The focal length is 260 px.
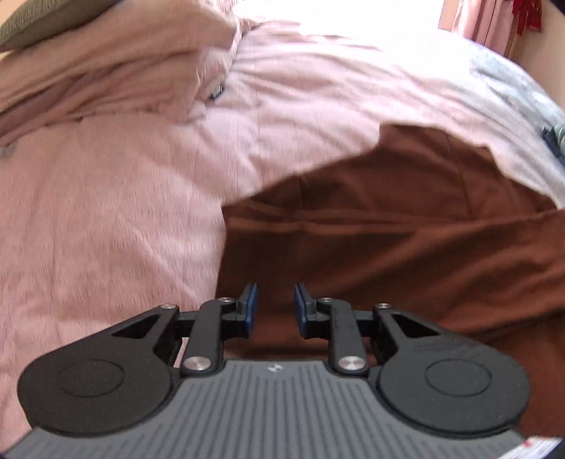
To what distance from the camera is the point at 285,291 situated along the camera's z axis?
0.599 ft

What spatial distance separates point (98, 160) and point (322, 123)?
0.860ft

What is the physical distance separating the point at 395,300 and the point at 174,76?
0.34 m

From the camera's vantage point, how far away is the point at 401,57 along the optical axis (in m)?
0.42

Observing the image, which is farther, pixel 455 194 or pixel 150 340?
pixel 455 194

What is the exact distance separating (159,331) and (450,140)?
1.112ft

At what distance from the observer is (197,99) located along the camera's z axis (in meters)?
0.30

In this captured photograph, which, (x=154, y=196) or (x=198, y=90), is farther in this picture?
(x=198, y=90)

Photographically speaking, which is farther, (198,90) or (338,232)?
(198,90)

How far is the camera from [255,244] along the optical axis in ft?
0.64

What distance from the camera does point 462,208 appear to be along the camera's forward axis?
214 mm

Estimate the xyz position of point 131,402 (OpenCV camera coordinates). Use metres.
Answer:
(-0.033, 0.039, 0.042)

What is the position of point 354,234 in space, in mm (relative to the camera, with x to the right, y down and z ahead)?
(60, 4, 197)

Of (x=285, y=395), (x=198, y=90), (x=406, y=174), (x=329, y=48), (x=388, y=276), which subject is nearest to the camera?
(x=285, y=395)

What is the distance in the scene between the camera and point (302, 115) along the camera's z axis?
0.28m

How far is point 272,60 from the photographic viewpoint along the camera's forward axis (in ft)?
1.22

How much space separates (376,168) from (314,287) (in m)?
0.13

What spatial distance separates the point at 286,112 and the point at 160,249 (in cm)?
20.8

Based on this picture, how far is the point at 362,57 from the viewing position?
15.67 inches

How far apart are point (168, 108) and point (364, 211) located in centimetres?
26.4

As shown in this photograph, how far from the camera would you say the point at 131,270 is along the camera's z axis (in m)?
0.18

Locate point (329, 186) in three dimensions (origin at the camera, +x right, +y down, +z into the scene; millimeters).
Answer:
(45, -37, 219)

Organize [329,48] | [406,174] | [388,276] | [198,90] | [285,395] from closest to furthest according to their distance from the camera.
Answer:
[285,395] < [388,276] < [406,174] < [198,90] < [329,48]
